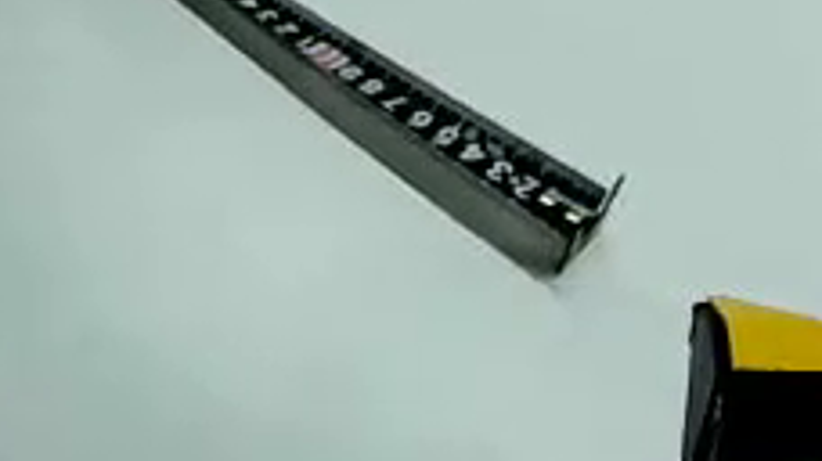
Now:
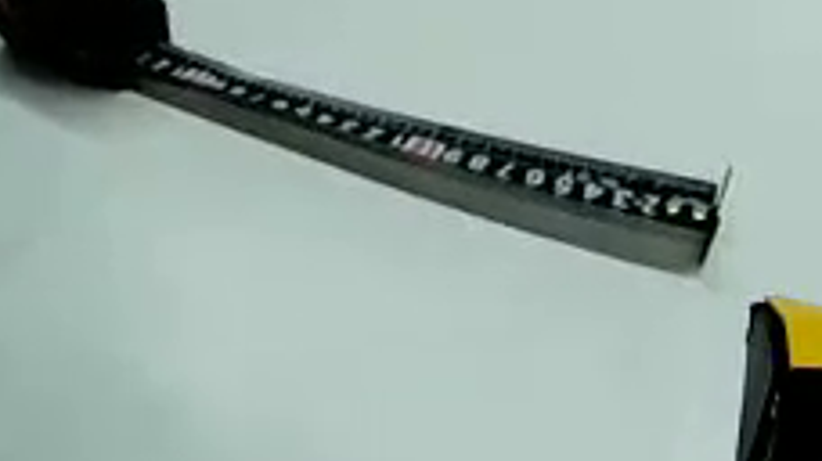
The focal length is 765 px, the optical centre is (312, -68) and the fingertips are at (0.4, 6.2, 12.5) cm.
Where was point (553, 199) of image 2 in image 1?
[429, 148]
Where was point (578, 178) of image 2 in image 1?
[464, 134]
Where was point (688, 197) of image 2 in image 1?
[569, 195]
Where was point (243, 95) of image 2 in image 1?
out of view
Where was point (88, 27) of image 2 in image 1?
out of view
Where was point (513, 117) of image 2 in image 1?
[440, 56]
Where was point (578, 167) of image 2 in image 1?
[469, 123]
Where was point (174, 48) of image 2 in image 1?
out of view
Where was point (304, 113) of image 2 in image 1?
out of view
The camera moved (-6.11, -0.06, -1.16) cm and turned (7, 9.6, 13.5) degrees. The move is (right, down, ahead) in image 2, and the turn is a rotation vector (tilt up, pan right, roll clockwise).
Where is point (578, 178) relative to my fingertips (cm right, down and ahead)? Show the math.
Match in image 1: (464, 134)
Lens distortion: too large to triangulate
Depth by eye ≈ 22.8 cm
Right of the camera ≈ 8.6 cm
Down from the camera ≈ 7.9 cm
From the fingertips = (right, down, depth) - fingertips = (8.6, 7.9, 22.8) - (0.4, 6.2, 12.5) = (8.2, 1.7, 10.3) cm
Between the fingers? no
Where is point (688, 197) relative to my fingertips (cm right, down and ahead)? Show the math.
Match in image 1: (569, 195)
Lens distortion: too large to triangulate
Depth by eye ≈ 20.9 cm
Right of the camera ≈ 11.8 cm
Down from the camera ≈ 8.3 cm
From the fingertips = (right, down, depth) - fingertips = (11.8, 8.3, 20.9) - (0.4, 6.2, 12.5) = (11.4, 2.1, 8.4) cm
Between the fingers? no
